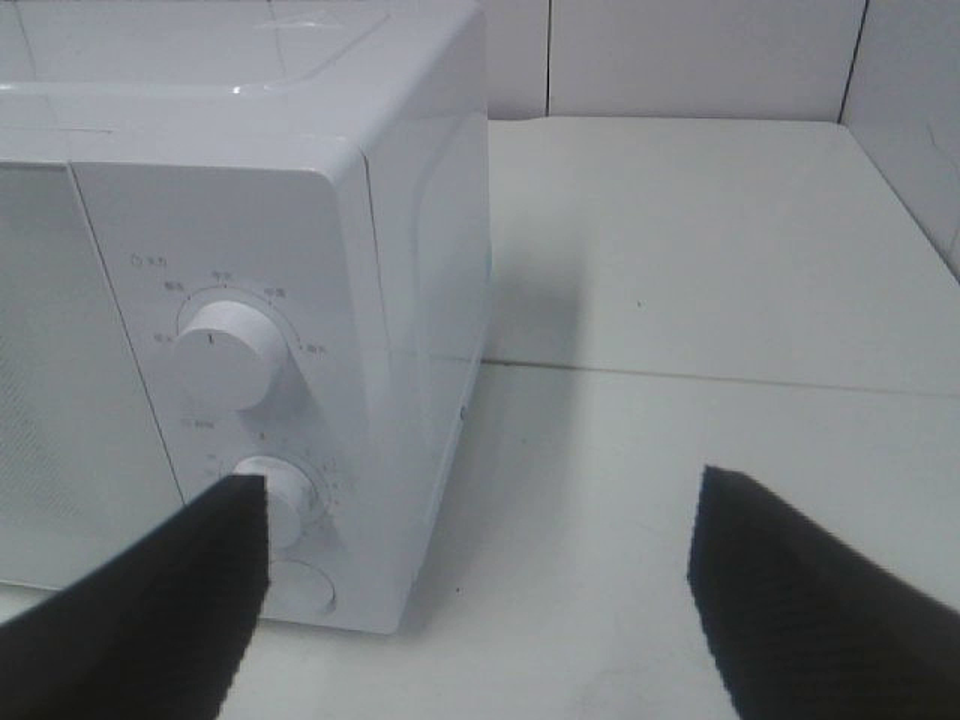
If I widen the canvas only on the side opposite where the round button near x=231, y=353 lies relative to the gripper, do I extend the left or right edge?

right

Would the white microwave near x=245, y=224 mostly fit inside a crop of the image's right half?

no

